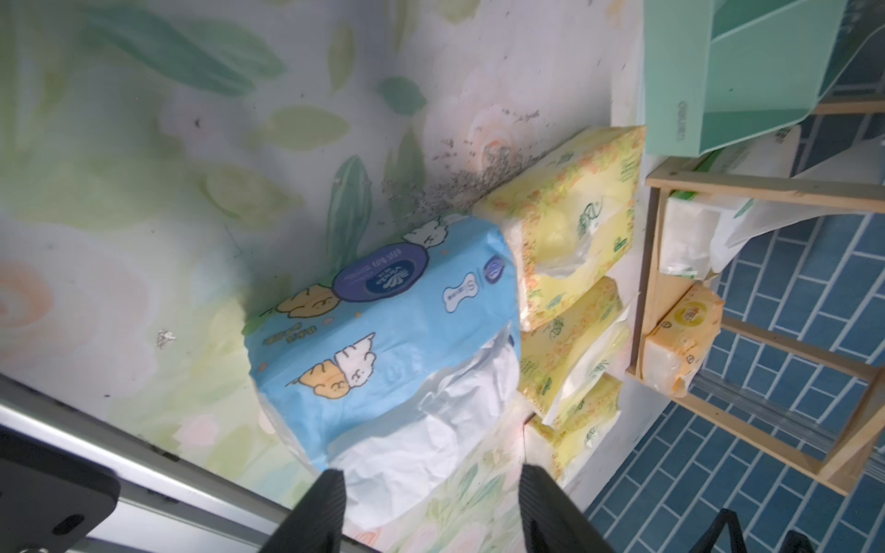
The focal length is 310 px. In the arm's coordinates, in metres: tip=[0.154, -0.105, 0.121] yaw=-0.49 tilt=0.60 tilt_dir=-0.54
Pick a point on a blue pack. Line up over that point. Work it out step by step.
Blue pack: pixel (383, 336)
Spot straight below the gripper: (358, 362)
Error right in the picture ~ 0.013 m
Error up in the picture ~ 0.008 m
Picture right, in the arm's axes = (cos(yaw), sin(yaw)) = (cos(-0.49), sin(-0.49)) = (0.882, -0.471)
Picture up, in the arm's axes = (-sin(yaw), cos(yaw)) = (0.471, 0.882)
Move = error right * picture right + error up * picture up = 0.013 * (0.882, -0.471) + 0.008 * (0.471, 0.882) = (0.015, 0.001) m
New position = tip + move = (0.154, -0.105) + (0.015, 0.001) = (0.169, -0.104) m
Length of the move = sqrt(0.015**2 + 0.001**2) = 0.015 m
Lined up before the move (within 0.02 m)? 0.015 < 0.02, so yes
